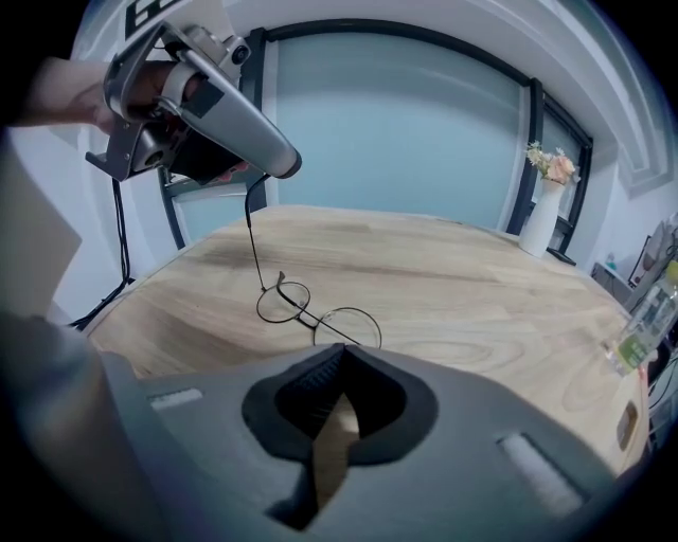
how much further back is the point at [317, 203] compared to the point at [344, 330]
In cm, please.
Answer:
81.4 centimetres
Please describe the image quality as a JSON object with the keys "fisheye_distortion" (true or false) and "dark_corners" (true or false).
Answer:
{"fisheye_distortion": true, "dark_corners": true}
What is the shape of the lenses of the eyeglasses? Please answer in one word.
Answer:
Round
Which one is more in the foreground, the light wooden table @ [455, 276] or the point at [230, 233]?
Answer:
the light wooden table @ [455, 276]
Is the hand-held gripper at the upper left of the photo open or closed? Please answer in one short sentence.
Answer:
The gripper at the upper left appears to be closed.
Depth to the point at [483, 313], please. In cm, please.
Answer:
14.2 centimetres
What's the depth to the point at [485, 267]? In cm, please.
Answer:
23.2 centimetres
